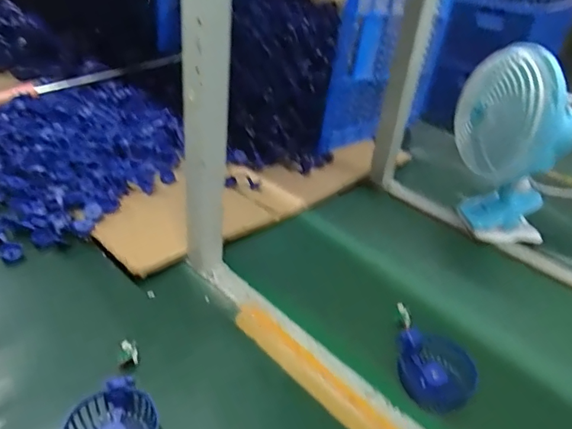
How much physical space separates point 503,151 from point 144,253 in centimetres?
54.1

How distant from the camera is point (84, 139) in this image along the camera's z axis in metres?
0.849

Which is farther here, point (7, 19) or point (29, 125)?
point (7, 19)

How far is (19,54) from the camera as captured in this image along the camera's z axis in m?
1.241

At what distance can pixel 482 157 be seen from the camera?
71.6 centimetres

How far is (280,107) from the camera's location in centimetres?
104.9

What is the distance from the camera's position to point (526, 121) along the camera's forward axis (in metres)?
0.656

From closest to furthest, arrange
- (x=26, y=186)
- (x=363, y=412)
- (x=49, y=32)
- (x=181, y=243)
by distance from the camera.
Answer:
(x=363, y=412) < (x=181, y=243) < (x=26, y=186) < (x=49, y=32)

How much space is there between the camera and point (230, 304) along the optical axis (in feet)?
2.069

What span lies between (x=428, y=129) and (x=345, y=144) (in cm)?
22.7

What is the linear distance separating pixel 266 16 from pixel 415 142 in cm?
51.3

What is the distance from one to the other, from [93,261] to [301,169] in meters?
0.424

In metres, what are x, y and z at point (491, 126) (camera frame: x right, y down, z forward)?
(0.307, -0.132, 0.702)

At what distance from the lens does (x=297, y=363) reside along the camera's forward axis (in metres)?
0.561

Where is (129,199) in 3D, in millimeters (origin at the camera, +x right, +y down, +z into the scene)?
(-264, -25, 795)

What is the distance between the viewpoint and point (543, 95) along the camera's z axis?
0.651 meters

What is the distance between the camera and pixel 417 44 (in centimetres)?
78.4

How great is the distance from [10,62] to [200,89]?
93.9 cm

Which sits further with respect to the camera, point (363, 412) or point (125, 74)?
point (125, 74)

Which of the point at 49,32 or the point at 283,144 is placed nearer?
the point at 283,144

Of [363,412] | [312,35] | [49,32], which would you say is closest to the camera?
[363,412]

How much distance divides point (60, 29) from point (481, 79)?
108.0 cm

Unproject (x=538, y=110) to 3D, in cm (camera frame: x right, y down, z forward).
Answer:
(35.0, -14.4, 65.3)
